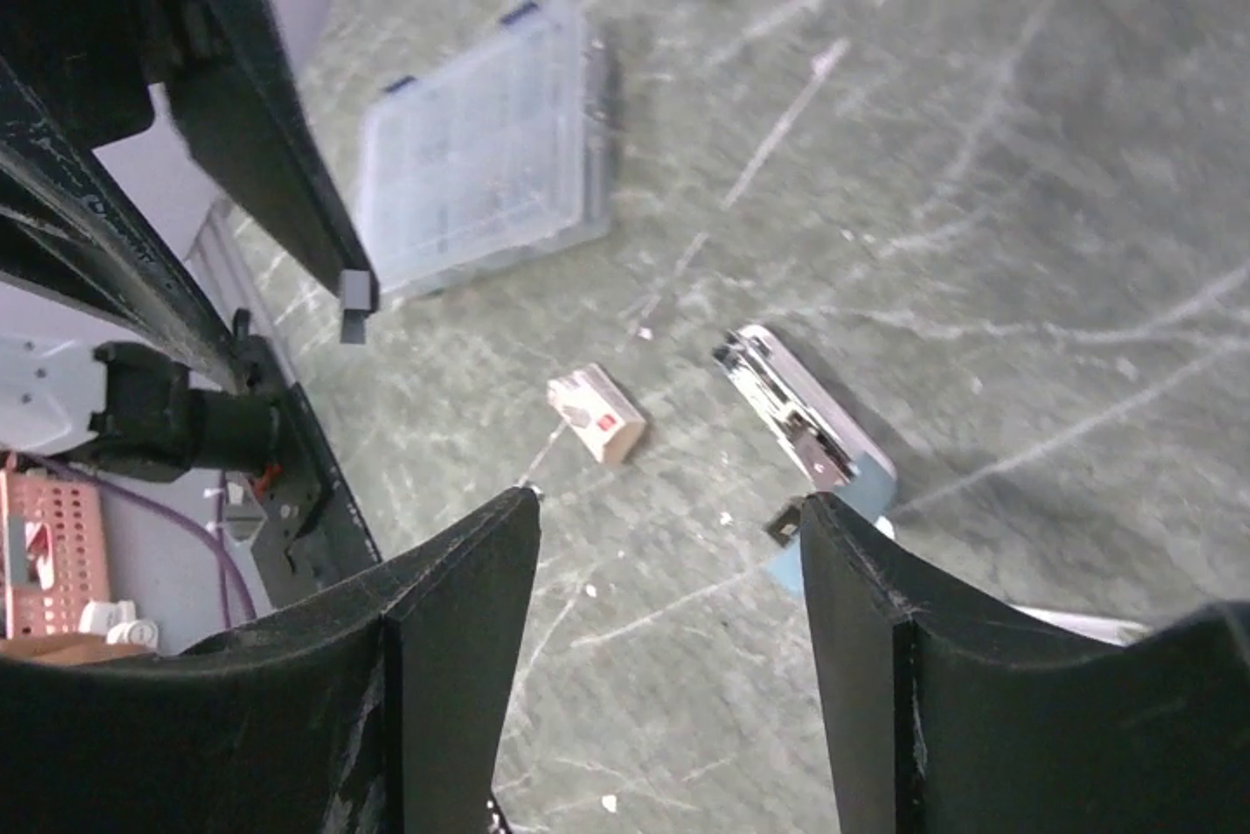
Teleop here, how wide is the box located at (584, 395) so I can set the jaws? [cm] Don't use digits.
Three centimetres
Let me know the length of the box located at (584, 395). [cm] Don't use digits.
Five centimetres
